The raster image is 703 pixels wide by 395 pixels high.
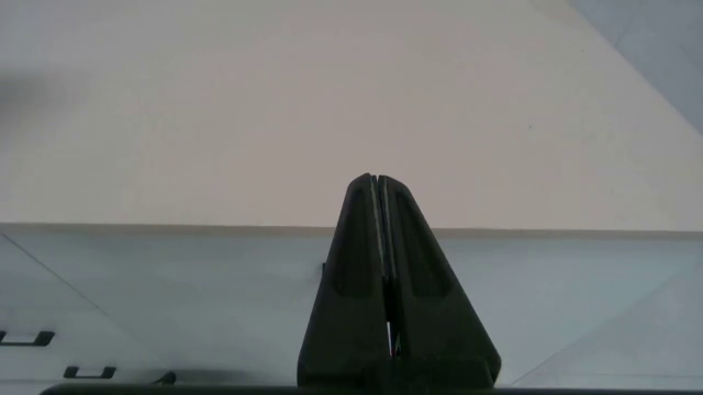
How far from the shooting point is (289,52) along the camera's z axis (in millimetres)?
591

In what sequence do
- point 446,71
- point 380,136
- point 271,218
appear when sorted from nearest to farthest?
1. point 271,218
2. point 380,136
3. point 446,71

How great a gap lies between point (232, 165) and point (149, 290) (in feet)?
0.72

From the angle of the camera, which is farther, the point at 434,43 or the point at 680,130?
the point at 434,43

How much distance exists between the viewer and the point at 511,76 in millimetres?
565

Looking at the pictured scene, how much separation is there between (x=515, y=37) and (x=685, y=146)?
1.076ft

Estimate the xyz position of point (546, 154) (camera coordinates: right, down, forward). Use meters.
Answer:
(0.249, -0.052, 0.448)

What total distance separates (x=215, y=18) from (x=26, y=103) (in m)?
0.34

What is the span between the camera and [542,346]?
67.7 centimetres

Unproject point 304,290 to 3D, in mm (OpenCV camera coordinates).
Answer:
(-61, 130, 493)

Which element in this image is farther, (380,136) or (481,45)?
(481,45)

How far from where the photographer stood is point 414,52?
0.61 metres

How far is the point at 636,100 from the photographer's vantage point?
0.53 m

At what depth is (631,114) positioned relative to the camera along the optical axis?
1.654 feet

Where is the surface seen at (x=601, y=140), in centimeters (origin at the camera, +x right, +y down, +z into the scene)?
(33.1, -7.2, 46.5)

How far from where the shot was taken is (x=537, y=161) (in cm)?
43.9

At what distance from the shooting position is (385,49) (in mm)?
605

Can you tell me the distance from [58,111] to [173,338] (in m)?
0.43

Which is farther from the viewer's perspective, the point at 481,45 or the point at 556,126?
the point at 481,45

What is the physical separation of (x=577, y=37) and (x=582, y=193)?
419 mm

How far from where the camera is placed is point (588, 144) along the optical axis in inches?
18.15

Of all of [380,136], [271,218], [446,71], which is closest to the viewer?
[271,218]

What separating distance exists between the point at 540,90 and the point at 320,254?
0.42 metres
